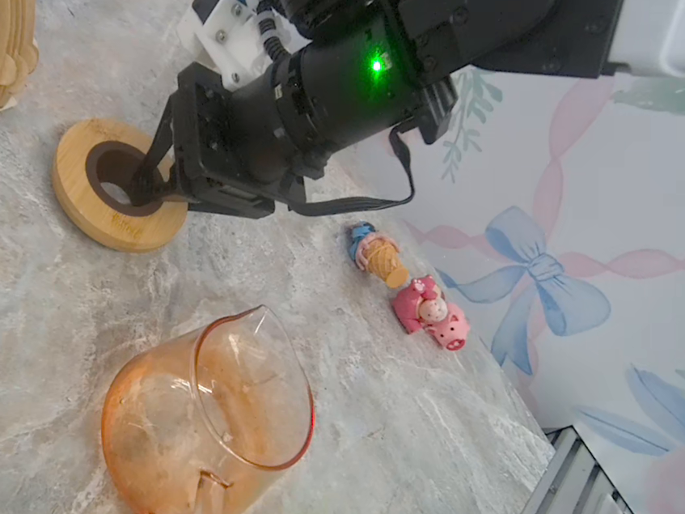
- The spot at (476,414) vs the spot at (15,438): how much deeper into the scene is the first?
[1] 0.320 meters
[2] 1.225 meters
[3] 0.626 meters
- [1]
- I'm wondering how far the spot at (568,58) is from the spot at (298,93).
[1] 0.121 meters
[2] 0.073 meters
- [1]
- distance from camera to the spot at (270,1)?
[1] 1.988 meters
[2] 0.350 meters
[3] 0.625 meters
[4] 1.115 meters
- [2]
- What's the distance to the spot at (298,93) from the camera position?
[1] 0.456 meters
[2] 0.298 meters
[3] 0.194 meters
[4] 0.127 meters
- [2]
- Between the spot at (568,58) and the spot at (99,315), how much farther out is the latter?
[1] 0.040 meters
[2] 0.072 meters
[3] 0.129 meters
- [2]
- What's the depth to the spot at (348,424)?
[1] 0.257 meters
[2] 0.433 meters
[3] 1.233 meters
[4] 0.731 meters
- [2]
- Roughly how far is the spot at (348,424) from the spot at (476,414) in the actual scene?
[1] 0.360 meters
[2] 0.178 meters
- [2]
